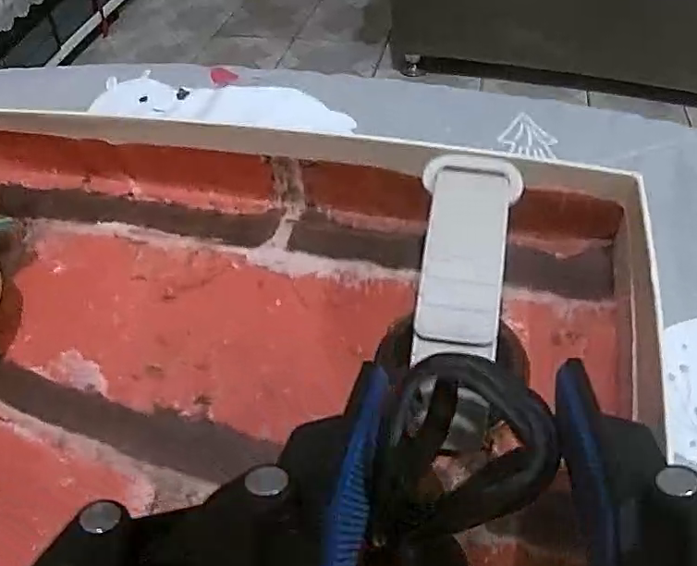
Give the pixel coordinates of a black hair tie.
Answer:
(495, 442)

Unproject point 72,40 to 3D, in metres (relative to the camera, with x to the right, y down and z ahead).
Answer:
(-1.035, -0.814, 1.745)

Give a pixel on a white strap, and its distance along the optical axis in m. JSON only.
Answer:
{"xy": [468, 248], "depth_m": 0.140}

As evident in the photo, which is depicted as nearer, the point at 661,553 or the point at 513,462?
the point at 661,553

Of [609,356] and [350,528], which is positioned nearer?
[350,528]

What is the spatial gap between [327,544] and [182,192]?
17.2 centimetres

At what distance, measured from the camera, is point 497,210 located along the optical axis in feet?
0.47

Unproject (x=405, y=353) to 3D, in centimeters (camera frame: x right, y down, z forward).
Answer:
(1.5, 1.9, 15.4)

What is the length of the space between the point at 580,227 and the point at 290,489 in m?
0.14

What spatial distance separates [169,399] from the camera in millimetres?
166

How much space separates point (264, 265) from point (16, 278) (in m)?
0.11

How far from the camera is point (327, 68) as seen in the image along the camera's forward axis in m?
1.57

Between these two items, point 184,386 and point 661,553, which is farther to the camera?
point 184,386

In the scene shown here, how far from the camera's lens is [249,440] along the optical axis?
6.14 inches

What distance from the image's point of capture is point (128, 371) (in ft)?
0.57

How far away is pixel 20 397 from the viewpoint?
16.9 cm

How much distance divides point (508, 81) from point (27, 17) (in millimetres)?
1546

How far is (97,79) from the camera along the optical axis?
285 mm

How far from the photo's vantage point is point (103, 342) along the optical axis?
0.590 ft
